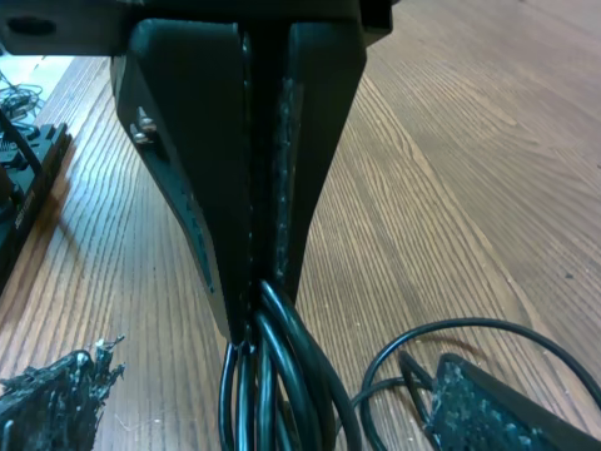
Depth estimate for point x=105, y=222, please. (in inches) 13.2 in
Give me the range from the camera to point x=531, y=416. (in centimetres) 6.7 cm
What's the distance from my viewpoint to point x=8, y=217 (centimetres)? 30.1 cm
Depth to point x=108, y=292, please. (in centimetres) 28.3 cm
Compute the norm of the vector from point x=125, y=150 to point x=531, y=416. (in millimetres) 427 mm
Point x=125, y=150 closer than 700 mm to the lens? yep
